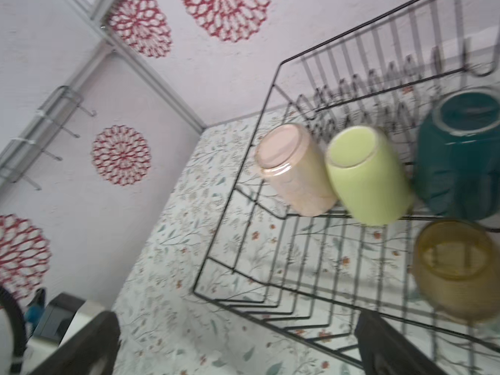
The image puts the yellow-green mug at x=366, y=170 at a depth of 25.8 centimeters.
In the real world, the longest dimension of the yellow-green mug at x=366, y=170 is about 12.0 centimeters.
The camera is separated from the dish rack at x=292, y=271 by 39.0 centimeters.
